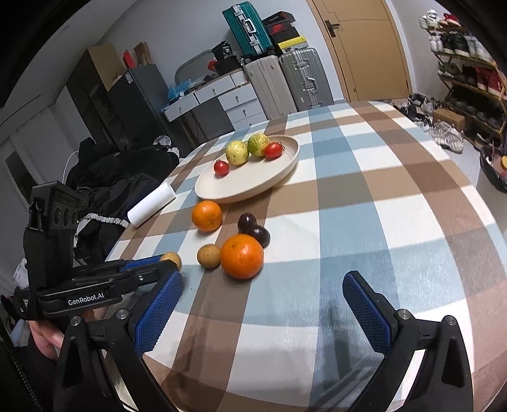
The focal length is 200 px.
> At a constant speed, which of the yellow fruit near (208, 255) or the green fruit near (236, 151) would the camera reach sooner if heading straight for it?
the yellow fruit
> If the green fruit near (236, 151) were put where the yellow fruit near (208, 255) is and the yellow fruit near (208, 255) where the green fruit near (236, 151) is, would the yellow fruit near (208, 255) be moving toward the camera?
no
